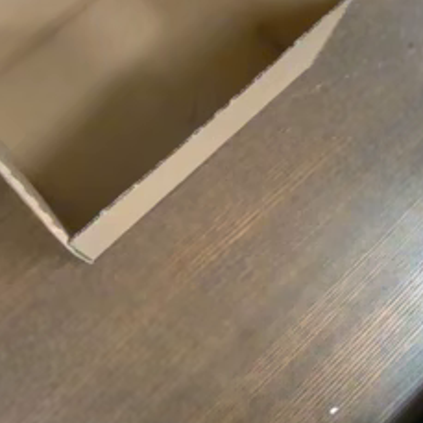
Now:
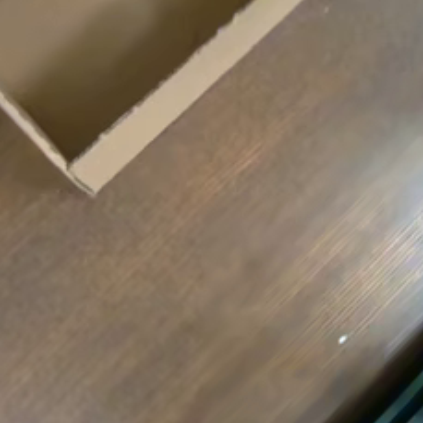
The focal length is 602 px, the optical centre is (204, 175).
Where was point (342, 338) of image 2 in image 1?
[334, 409]
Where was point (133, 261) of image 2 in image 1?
[129, 328]
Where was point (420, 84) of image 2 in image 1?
[408, 158]
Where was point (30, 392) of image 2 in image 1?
out of view
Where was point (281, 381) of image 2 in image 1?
out of view
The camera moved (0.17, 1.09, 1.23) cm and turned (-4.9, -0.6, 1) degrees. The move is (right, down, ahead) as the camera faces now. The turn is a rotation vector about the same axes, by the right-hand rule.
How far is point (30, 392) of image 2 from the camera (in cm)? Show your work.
Same point in image 1: out of view, so can't triangulate
Estimated depth ≈ 34.3 cm
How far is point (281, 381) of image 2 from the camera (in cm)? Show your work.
Same point in image 1: out of view, so can't triangulate
Estimated depth ≈ 35.2 cm
